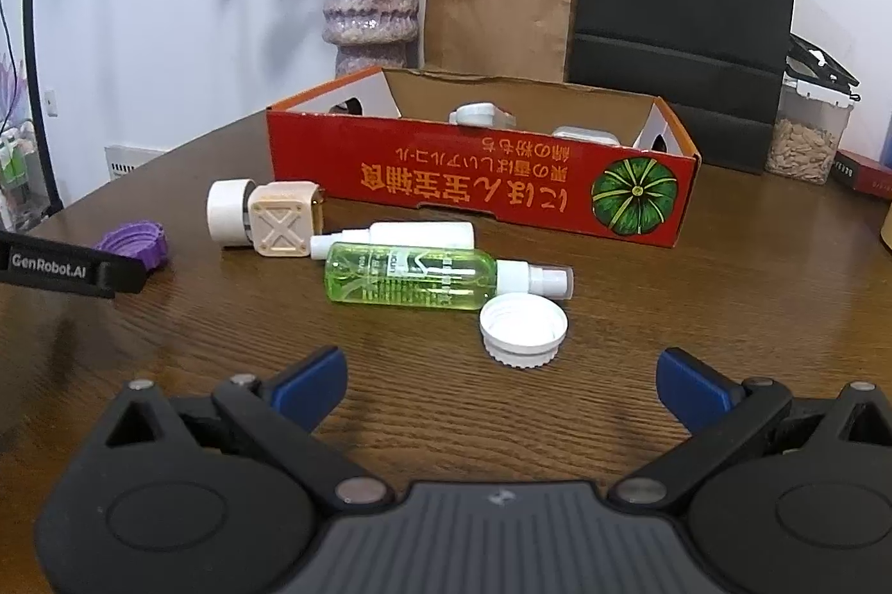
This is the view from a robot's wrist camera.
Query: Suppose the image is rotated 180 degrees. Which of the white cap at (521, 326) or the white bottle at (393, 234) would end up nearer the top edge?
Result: The white cap.
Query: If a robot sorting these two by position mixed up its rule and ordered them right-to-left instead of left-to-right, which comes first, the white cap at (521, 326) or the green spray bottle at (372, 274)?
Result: The white cap.
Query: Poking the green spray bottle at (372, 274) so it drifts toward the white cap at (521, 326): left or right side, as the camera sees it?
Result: Left.
